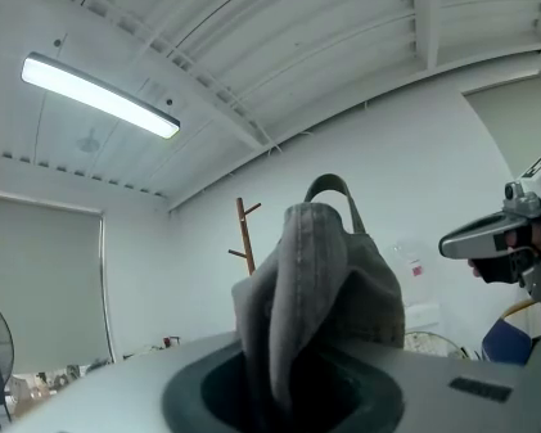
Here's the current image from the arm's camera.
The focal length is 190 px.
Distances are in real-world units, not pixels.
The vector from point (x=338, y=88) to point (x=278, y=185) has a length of 3.9 ft.
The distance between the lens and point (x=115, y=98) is 3.2 ft.
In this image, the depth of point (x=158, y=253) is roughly 8.6 ft.
